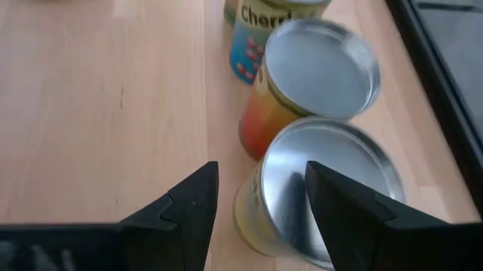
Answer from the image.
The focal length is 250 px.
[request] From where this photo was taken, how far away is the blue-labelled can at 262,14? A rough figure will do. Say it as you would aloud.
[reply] One hundred seventy-two millimetres
